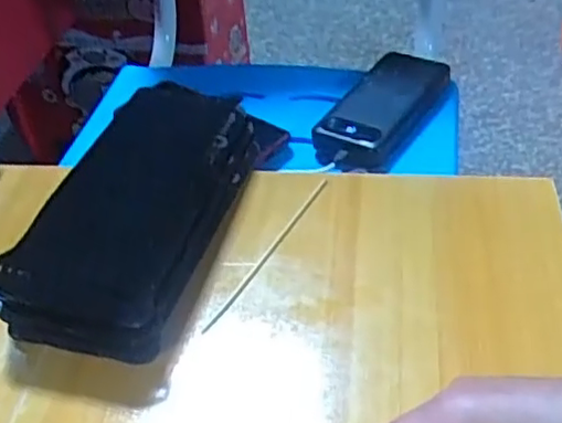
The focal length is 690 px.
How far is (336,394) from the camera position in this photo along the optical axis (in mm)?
356

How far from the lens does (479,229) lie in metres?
0.458

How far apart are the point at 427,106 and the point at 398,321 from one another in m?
0.377

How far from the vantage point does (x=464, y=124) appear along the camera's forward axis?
1540 mm

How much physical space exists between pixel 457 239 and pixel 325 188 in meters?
0.097

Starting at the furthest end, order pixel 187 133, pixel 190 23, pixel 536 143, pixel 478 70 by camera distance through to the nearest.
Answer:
1. pixel 478 70
2. pixel 536 143
3. pixel 190 23
4. pixel 187 133

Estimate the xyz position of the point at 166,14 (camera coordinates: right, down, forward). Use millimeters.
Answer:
(-151, -259, 901)

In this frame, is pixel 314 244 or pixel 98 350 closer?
pixel 98 350

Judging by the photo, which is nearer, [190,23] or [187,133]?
[187,133]

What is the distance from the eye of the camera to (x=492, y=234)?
454mm

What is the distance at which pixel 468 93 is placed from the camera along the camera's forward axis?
175.2 cm

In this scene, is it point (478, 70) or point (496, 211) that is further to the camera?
point (478, 70)

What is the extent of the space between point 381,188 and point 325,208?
0.145ft

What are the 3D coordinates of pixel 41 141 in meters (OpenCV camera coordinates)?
(-0.585, -0.170, 1.684)

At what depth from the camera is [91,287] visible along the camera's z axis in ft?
1.227

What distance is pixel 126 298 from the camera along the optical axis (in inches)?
14.72

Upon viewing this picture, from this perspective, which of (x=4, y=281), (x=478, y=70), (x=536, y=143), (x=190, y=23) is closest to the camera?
(x=4, y=281)

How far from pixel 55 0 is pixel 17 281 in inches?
50.30

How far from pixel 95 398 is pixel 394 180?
0.798 feet

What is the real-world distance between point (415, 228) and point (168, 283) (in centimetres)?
17.0

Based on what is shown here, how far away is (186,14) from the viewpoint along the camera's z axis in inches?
50.22

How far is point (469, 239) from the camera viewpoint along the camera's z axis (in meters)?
0.455

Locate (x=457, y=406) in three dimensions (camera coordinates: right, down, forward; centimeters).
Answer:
(7.2, 7.9, 28.0)
